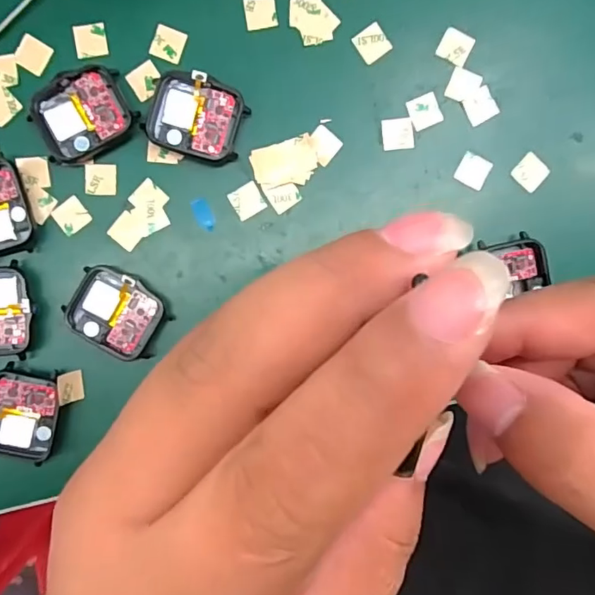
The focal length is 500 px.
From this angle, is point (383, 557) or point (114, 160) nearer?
point (383, 557)

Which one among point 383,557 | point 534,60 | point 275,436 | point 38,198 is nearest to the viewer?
point 275,436

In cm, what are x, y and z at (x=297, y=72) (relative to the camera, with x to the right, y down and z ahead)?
(-0.1, -11.2, 25.2)

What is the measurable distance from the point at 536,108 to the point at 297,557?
10.37 inches

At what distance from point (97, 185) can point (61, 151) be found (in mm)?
22

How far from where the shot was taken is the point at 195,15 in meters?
0.248

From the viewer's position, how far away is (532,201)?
0.268 m

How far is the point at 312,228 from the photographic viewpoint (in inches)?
10.16

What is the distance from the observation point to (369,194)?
261 millimetres

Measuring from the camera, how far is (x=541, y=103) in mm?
266

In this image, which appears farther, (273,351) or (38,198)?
(38,198)

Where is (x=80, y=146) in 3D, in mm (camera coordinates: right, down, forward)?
(-106, -73, 234)

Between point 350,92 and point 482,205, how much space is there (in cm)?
8.9

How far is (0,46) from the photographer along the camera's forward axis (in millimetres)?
237

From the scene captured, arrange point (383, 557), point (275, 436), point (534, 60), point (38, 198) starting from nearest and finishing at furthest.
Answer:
point (275, 436)
point (383, 557)
point (38, 198)
point (534, 60)

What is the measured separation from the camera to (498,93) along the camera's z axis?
0.866ft

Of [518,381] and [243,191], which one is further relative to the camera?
[243,191]

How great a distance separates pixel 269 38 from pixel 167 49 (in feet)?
0.168

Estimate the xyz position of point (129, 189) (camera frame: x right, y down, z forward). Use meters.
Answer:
(-0.086, -0.054, 0.247)

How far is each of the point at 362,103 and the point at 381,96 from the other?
0.011 metres

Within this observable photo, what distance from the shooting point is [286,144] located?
0.827 feet

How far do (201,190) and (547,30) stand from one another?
0.194 meters

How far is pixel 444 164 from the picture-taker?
0.861 feet
